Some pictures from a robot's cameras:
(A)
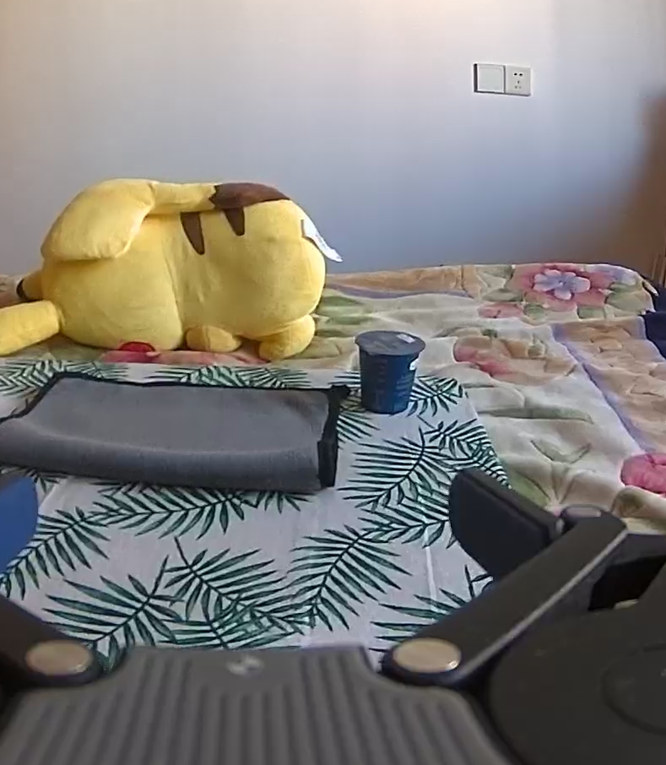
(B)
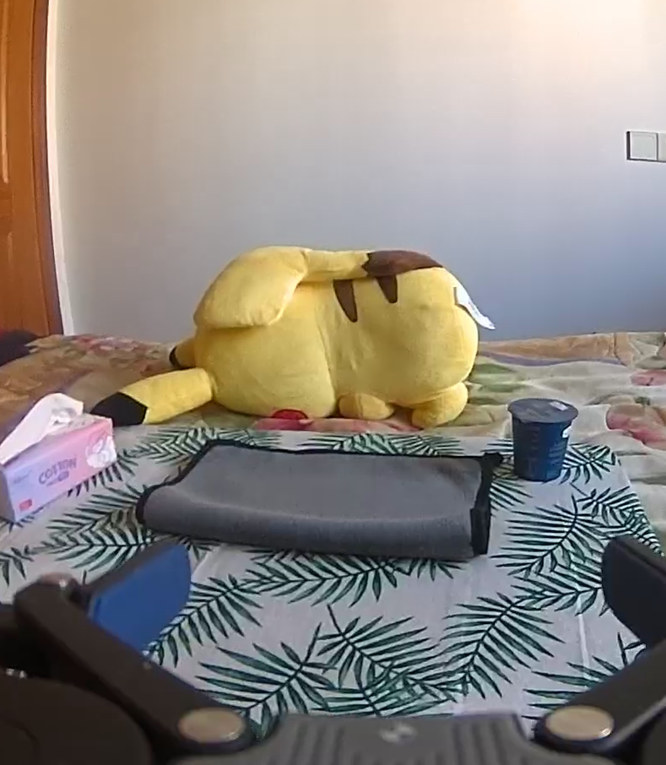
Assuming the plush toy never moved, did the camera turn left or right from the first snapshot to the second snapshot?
Left.
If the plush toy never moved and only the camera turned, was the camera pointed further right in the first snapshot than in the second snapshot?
Yes.
